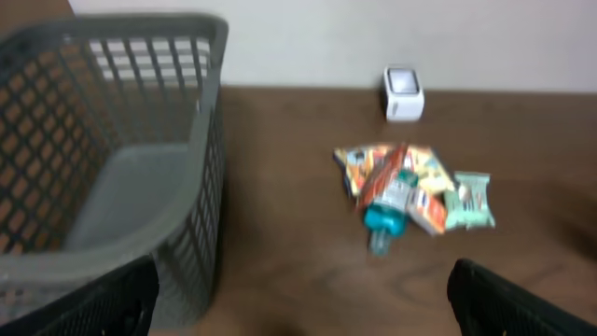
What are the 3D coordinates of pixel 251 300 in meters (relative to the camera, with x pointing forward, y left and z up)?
(0.439, 0.072, -0.191)

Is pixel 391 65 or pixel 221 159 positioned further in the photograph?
pixel 391 65

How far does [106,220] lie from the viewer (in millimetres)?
513

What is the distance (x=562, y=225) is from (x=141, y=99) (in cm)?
79.2

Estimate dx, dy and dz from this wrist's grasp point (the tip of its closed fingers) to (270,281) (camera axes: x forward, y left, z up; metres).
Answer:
(0.363, 0.044, -0.137)

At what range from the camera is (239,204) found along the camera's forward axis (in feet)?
1.822

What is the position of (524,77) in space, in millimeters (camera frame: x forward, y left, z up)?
(828, -619, 254)

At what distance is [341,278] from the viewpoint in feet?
1.521

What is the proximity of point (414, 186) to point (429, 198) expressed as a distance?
36 mm

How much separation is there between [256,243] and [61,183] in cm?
31.7

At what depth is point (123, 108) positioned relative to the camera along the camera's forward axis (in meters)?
0.554

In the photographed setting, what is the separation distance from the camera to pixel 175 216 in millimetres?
208

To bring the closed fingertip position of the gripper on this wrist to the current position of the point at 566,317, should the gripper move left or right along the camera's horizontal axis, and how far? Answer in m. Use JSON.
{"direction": "right", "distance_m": 0.054}

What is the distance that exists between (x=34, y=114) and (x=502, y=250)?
0.752 m

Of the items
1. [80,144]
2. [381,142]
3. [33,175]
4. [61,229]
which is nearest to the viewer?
[33,175]

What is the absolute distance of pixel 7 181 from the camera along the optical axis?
1.252 ft

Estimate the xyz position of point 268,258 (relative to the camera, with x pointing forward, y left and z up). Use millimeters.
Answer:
(484, 52, -143)

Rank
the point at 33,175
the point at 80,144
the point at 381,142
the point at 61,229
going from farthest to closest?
the point at 381,142 → the point at 80,144 → the point at 61,229 → the point at 33,175

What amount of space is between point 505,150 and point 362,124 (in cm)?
32.3

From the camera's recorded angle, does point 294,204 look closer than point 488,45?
Yes

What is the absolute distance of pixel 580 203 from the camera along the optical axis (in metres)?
0.575

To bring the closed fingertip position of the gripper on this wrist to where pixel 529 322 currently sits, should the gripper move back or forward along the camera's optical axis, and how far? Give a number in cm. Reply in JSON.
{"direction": "back", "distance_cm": 3.2}

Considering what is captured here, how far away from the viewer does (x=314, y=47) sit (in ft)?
2.442

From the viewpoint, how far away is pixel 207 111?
11.74 inches

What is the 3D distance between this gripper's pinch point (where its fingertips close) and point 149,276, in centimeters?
4.8

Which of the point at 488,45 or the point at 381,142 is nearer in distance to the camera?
the point at 381,142

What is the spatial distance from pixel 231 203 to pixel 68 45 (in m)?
0.352
